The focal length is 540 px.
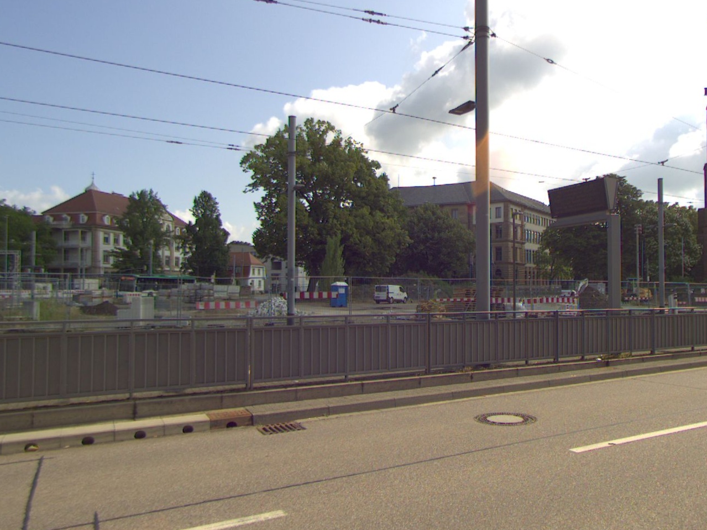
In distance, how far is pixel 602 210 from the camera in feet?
40.7

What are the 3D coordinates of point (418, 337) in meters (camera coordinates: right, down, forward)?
(1.04, 1.11, 8.61)

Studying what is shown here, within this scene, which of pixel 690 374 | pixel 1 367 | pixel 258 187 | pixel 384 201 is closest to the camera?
pixel 1 367

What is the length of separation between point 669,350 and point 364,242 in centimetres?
5210

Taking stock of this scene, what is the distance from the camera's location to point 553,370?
9596mm

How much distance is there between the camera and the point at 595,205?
1252cm

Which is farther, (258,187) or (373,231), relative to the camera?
(373,231)

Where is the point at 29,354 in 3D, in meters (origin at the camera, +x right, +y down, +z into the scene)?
(-3.60, 0.97, 6.49)

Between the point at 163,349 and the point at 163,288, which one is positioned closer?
the point at 163,349

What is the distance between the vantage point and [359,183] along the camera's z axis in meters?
65.4

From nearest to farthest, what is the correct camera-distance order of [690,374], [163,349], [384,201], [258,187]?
[163,349]
[690,374]
[258,187]
[384,201]

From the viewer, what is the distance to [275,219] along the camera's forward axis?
66006mm

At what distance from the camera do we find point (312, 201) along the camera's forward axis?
59946 mm

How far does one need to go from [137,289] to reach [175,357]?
5502 centimetres

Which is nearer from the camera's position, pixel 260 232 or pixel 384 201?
pixel 260 232

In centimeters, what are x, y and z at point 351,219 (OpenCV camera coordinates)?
(-13, -500, 6251)

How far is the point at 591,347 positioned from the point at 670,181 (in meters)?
22.2

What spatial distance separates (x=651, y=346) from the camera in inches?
437

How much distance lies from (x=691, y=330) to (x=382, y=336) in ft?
26.2

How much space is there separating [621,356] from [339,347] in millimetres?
6101

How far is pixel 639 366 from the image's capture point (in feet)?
32.8

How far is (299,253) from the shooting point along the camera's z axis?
64.3 m

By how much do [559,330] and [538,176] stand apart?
2851 mm
